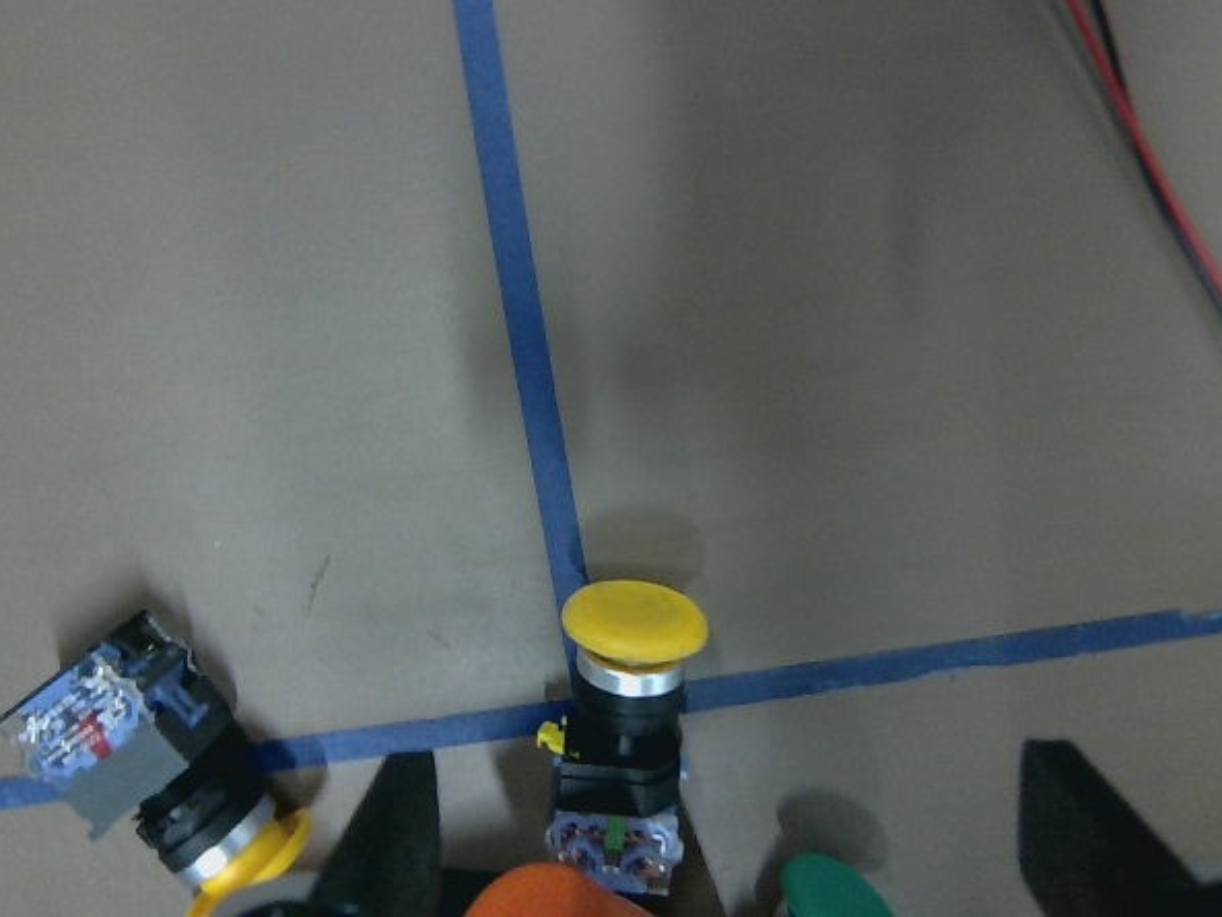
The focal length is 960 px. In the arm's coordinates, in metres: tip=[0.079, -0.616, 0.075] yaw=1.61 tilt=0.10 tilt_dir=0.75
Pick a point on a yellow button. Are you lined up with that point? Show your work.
Yellow button: pixel (637, 623)
Spot straight below the gripper: (667, 557)
Offset right in the picture: about -0.009 m
Offset up in the picture: about -0.010 m
Picture right, in the arm's axes = (cos(yaw), sin(yaw)) = (cos(1.61), sin(1.61)) = (-0.039, 0.999)
Picture up, in the arm's axes = (-sin(yaw), cos(yaw)) = (-0.999, -0.039)
Move = offset right * picture right + offset up * picture up = -0.009 * (-0.039, 0.999) + (-0.010) * (-0.999, -0.039) = (0.010, -0.009) m
Target = tip + move = (0.079, -0.616) + (0.010, -0.009) = (0.089, -0.625) m
Distance to move = sqrt(0.010^2 + (-0.009)^2) = 0.013 m
Lined up (within 0.02 m)? 0.013 < 0.02, so yes
